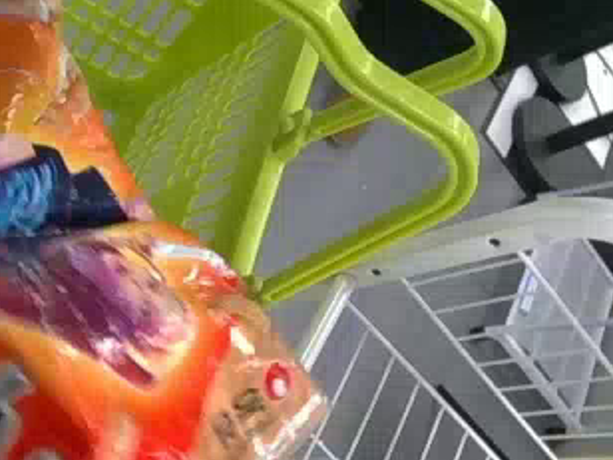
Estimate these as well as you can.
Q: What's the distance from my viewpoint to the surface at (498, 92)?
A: Roughly 242.4 cm from the viewpoint.
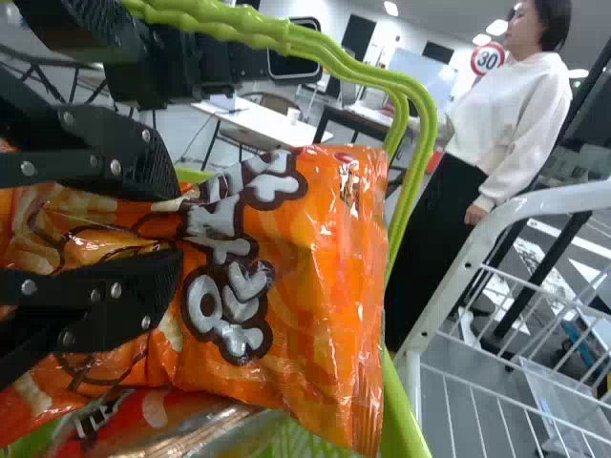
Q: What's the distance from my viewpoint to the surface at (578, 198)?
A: Roughly 25.8 cm from the viewpoint.
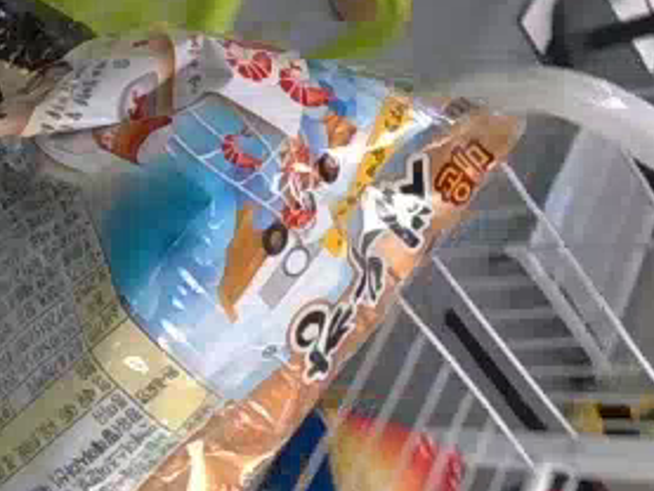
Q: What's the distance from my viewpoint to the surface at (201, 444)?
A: Roughly 16.6 cm from the viewpoint.
